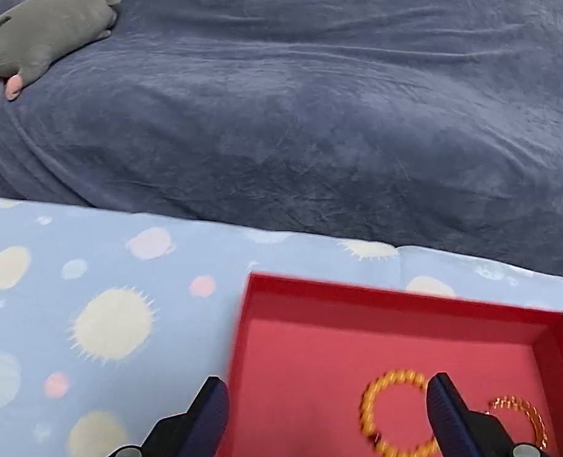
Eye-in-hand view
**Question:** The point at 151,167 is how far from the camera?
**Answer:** 720mm.

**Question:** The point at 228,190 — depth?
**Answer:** 739mm.

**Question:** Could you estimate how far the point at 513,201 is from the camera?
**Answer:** 686mm.

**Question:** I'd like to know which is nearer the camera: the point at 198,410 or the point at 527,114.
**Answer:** The point at 198,410.

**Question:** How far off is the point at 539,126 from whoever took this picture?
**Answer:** 758mm.

